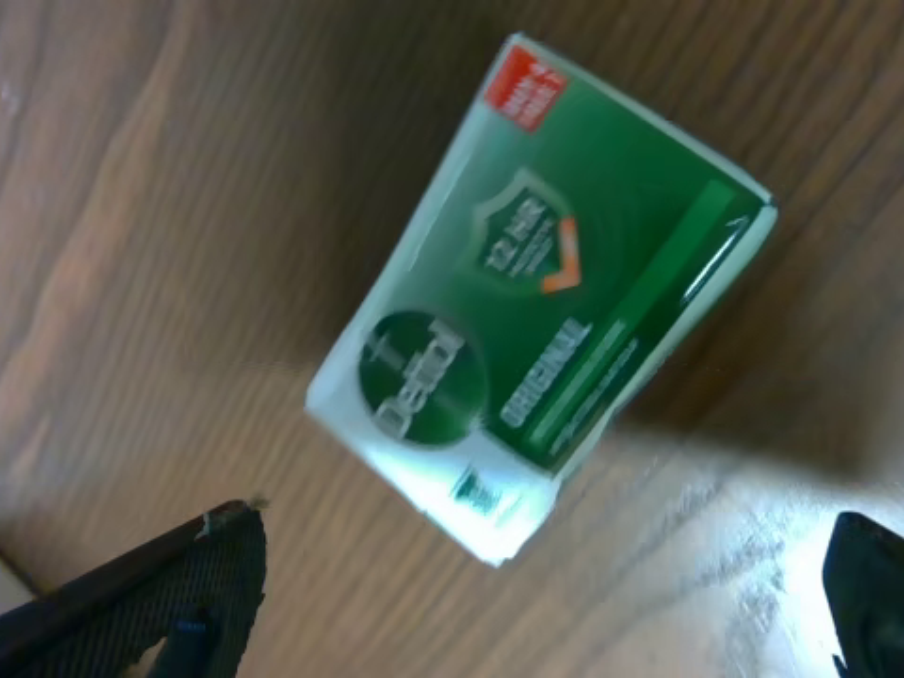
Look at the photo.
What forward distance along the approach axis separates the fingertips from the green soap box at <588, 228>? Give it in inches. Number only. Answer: 1.3
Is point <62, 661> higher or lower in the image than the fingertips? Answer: lower
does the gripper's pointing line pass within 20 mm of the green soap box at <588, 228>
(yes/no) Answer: no
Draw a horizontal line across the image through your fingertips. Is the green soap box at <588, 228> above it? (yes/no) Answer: yes
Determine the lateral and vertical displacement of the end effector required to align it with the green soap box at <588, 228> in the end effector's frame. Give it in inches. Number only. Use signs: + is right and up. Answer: [0.3, 1.7]
